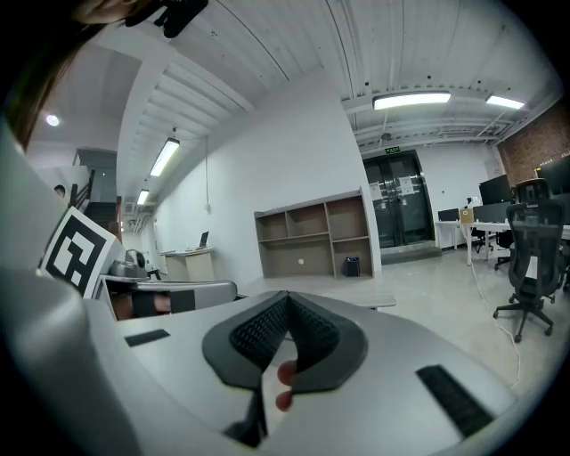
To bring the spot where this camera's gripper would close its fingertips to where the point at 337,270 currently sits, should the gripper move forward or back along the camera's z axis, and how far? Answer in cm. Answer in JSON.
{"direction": "forward", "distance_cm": 82.5}

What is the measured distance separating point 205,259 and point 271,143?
1445 mm

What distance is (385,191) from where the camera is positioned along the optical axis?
9.740 feet

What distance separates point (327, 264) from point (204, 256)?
130.5 centimetres

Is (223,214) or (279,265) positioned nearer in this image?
(279,265)

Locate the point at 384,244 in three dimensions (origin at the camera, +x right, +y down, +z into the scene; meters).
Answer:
(2.471, 0.454, 3.043)

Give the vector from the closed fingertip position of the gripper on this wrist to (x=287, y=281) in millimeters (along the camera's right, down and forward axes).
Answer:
(-2, 364, 872)

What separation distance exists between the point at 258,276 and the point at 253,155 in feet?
4.253

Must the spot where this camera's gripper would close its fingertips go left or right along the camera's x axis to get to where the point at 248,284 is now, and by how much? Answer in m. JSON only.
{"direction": "left", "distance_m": 0.320}

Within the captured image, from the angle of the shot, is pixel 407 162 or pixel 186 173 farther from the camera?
pixel 407 162

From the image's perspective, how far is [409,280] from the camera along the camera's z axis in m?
1.672

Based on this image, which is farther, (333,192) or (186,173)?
(186,173)

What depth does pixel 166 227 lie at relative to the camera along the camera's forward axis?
267.6cm

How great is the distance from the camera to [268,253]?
1.220 metres

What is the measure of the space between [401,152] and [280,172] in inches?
144.32

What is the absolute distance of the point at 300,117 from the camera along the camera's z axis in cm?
108.6

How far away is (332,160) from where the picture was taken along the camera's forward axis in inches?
38.59

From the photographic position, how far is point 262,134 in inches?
50.72

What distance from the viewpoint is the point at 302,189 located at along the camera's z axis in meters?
1.099

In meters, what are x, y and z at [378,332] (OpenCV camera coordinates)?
(0.042, 0.049, 0.046)

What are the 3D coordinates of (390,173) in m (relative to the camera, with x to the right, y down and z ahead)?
(2.625, -1.384, 2.853)

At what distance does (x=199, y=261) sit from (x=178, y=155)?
7.413ft

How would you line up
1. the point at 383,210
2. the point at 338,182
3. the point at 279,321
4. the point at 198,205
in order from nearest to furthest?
the point at 279,321 < the point at 338,182 < the point at 198,205 < the point at 383,210

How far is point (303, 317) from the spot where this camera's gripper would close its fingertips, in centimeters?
2.9

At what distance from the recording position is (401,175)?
2716mm

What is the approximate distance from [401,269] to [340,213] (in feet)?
7.946

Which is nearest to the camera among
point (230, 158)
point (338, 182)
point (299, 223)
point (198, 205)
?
point (338, 182)
